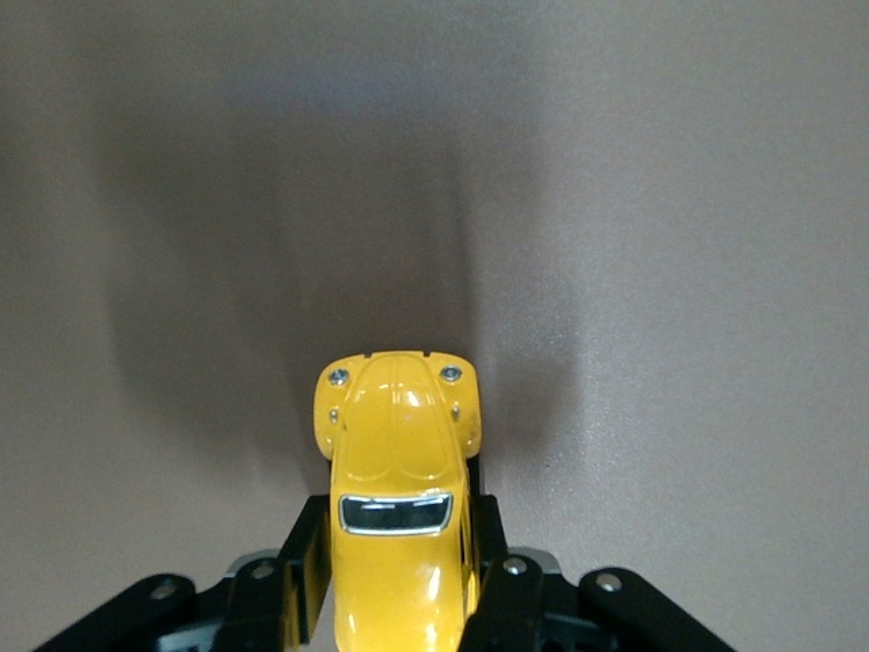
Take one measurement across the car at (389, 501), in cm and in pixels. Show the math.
Real size ≈ 3.4 cm
Edge pixels: (330, 501), (470, 501)
Size in pixels = 470 − 330 = 140 px
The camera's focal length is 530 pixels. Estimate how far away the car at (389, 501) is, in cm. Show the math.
Depth = focal length × real size / size in pixels = 530 × 3.4 / 140 = 12.9 cm
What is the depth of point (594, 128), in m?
0.144
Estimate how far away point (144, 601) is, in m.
0.103
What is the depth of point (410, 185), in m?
0.149
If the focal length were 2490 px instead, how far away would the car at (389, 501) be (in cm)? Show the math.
Depth = focal length × real size / size in pixels = 2490 × 3.4 / 140 = 60.5 cm
